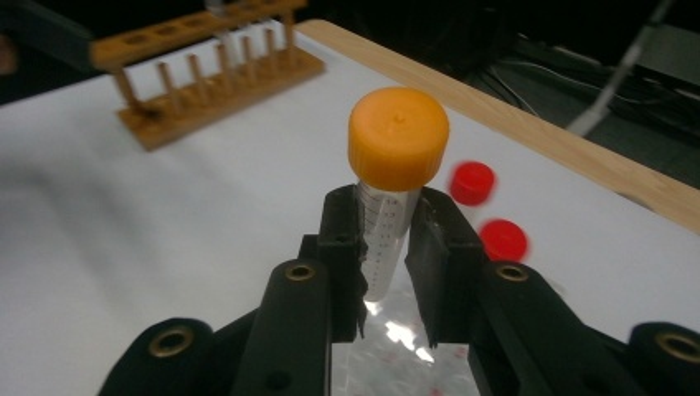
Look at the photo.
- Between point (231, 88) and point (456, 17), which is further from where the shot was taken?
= point (456, 17)
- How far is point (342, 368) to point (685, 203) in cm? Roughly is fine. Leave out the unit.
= 39
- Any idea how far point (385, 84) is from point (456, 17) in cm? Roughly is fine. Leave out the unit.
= 115
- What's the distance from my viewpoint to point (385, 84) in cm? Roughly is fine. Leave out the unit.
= 46
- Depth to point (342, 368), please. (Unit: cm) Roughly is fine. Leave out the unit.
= 22
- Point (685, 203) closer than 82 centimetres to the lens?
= yes
